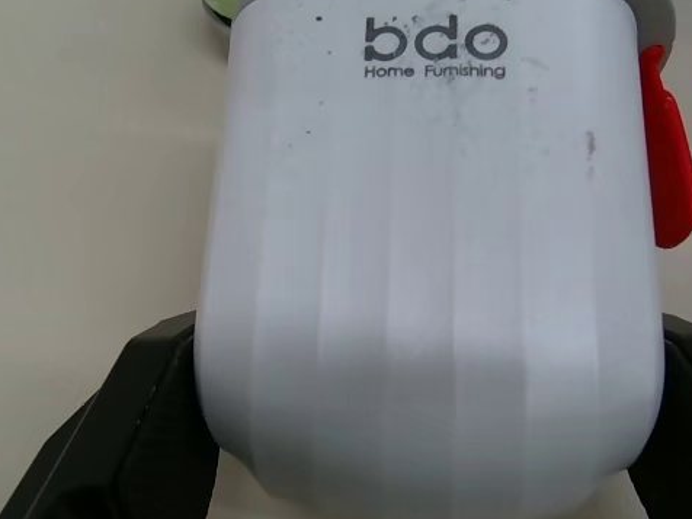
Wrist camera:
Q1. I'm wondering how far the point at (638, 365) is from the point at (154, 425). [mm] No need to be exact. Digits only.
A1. 56

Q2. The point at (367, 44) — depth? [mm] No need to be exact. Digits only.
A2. 80

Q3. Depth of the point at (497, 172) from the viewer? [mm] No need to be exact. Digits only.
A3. 71

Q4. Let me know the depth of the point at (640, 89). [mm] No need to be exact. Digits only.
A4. 86

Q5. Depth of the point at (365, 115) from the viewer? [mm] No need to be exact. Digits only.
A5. 77

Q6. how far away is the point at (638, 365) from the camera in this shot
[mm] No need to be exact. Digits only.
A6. 64

